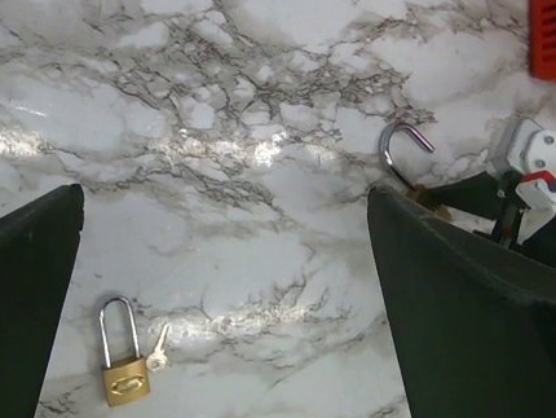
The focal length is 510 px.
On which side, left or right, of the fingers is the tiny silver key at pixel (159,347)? left
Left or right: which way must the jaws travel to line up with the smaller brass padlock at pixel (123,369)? left
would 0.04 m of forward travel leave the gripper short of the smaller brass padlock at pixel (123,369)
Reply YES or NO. NO
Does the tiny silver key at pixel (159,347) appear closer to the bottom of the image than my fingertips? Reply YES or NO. YES
